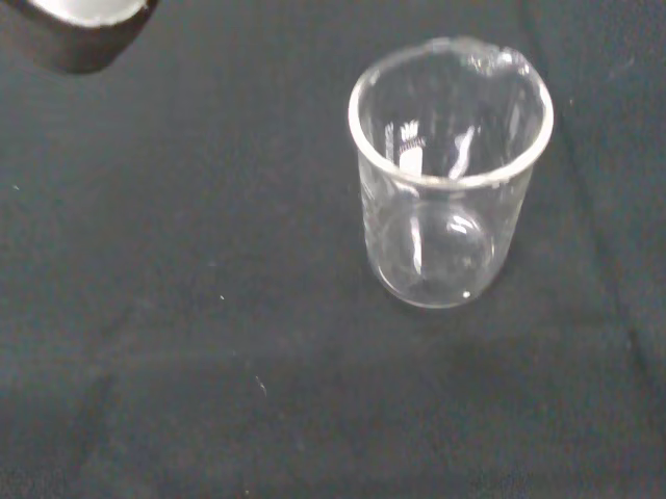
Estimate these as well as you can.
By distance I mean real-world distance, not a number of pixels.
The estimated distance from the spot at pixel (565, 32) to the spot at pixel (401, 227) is 20.1 cm.
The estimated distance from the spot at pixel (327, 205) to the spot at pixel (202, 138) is 8.3 cm.
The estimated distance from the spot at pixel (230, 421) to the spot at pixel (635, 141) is 23.7 cm.
